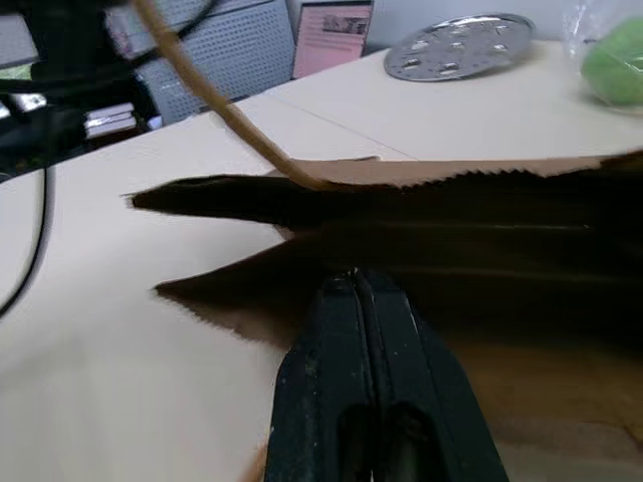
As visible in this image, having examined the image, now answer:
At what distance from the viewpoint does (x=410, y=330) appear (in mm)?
69

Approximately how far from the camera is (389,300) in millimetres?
76

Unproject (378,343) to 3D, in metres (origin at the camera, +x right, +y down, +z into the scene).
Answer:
(0.011, 0.018, 0.067)

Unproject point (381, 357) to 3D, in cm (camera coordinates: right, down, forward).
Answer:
(1.1, 1.9, 6.4)

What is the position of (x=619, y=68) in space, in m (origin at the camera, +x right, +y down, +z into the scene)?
(0.291, -0.160, 0.369)

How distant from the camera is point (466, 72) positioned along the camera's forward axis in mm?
546

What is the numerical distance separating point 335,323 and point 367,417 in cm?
1.7

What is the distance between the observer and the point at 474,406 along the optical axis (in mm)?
59

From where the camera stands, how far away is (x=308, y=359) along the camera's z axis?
6.6 centimetres

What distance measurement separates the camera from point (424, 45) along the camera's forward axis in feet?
2.22

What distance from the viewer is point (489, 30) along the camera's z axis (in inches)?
25.22

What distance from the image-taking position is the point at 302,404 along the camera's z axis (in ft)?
0.19

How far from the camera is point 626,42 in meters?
0.36
